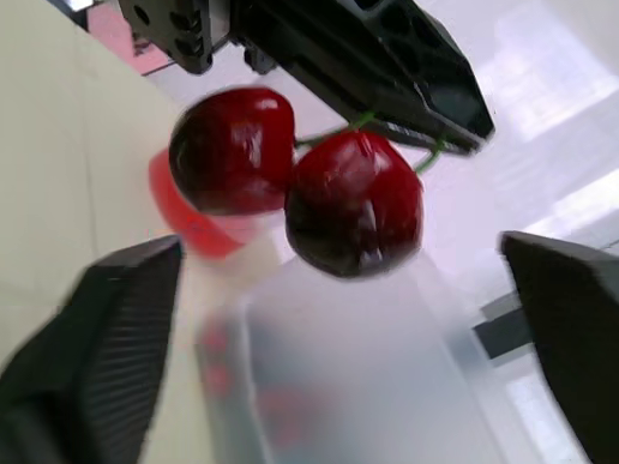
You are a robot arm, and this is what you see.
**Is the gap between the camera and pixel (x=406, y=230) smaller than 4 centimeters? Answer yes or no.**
no

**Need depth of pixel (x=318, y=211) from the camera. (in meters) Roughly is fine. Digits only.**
0.10

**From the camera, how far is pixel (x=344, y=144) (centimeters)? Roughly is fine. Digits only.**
10

